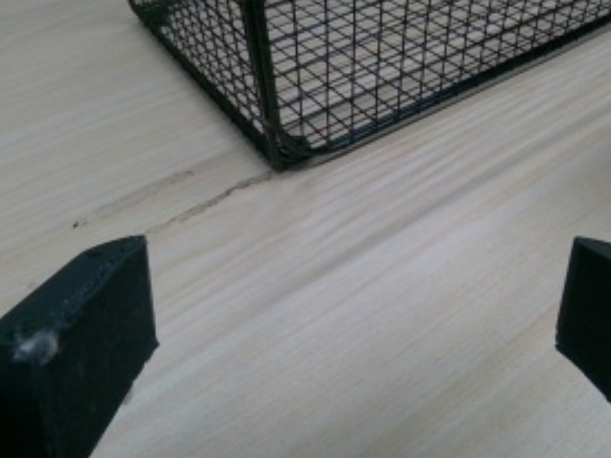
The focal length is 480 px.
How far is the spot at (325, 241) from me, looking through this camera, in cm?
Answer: Around 18.9cm
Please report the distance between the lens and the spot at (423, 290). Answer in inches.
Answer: Around 6.8in
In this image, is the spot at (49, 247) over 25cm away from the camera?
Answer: No
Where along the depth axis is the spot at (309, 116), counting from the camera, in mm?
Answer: Around 239mm
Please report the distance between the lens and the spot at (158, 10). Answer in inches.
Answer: Around 11.4in
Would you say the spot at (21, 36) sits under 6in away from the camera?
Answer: No
